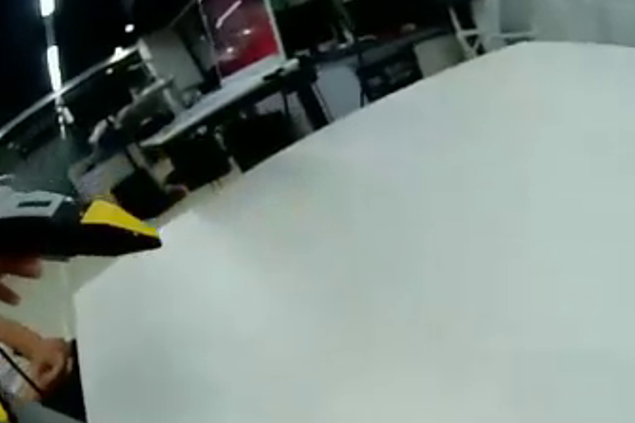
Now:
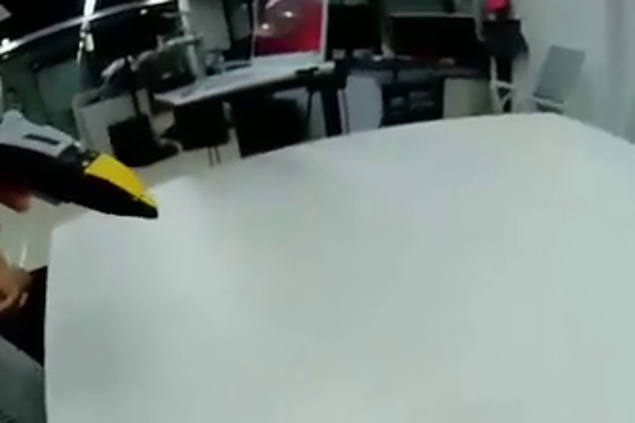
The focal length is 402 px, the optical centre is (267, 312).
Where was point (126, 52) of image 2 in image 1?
[105, 113]
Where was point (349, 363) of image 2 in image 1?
[385, 336]
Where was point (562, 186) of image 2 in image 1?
[552, 104]
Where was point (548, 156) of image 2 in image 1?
[530, 81]
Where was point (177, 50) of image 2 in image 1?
[153, 97]
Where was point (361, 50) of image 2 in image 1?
[325, 44]
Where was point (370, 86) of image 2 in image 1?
[345, 74]
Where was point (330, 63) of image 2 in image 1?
[293, 60]
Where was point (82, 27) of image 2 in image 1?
[56, 102]
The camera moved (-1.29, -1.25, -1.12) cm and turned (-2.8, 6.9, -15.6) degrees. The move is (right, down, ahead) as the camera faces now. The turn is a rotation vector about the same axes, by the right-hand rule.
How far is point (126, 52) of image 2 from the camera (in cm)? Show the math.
Match in image 1: (105, 113)
Lens distortion: too large to triangulate
Depth ~ 284.3 cm
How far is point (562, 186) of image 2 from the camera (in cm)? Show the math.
Match in image 1: (552, 104)
Lens distortion: too large to triangulate
Depth ~ 35.7 cm
